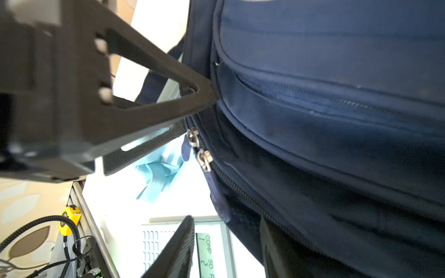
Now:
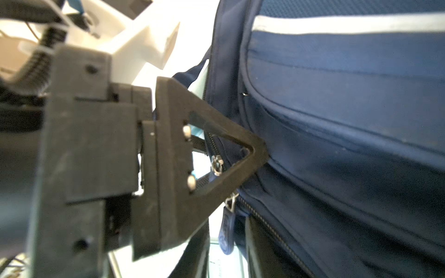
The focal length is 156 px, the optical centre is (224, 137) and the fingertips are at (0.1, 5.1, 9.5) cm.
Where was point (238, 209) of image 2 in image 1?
[219, 181]
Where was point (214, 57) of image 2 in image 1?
[190, 31]
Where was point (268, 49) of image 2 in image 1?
[240, 17]
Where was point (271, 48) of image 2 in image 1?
[243, 16]
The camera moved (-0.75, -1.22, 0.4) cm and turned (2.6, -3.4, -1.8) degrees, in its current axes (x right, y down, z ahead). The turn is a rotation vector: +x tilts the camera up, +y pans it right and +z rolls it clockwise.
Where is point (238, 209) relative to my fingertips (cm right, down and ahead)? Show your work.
Match in image 1: (219, 181)
Lens distortion: small
Without the rotation = (219, 181) rotated by (-2.6, 3.4, 1.8) degrees = (227, 189)
Parallax in y = 189 - 209 = -20 px
Pixels from centre = 189 - 137 = 52 px
Depth = (focal length × move down - pixels from centre × move ahead) / parallax = (156 × (-1.22) - 52 × 0.4) / (-20) = (-190.32 - 20.8) / (-20) = -211.12 / (-20) = 10.6 cm
Right of the camera ≈ 0.9 cm
Down from the camera ≈ 4.6 cm
Offset = (right, down, depth) - fingertips = (0.9, 4.6, 10.6) - (0.1, 5.1, 9.5) = (0.8, -0.5, 1.1) cm
Between the fingers? maybe
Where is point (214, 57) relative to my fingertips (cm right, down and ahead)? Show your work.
Match in image 1: (190, 31)
Lens distortion: small, but non-square pixels can throw off triangulation
Estimated depth ≈ 13.2 cm
Right of the camera ≈ -0.8 cm
Down from the camera ≈ -6.3 cm
Offset = (right, down, depth) - fingertips = (-0.8, -6.3, 13.2) - (0.1, 5.1, 9.5) = (-0.9, -11.4, 3.7) cm
Between the fingers? no
